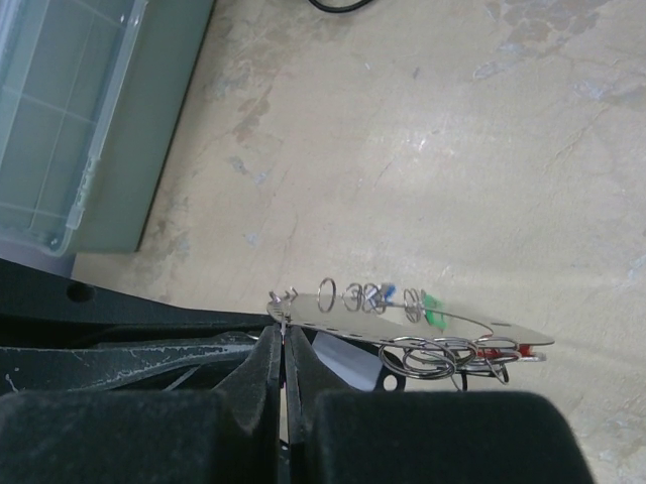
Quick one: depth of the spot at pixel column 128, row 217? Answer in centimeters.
Roughly 54.0 centimetres.
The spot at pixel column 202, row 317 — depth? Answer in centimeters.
Roughly 16.3 centimetres.
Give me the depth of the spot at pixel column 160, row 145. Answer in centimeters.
It's about 55.5 centimetres away.
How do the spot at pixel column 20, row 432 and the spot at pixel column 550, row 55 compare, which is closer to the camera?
The spot at pixel column 20, row 432 sits closer.
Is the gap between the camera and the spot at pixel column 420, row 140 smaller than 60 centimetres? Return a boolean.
True
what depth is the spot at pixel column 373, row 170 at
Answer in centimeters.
41.7 centimetres from the camera.
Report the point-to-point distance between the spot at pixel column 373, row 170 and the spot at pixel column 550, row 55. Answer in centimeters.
Roughly 16.4 centimetres.
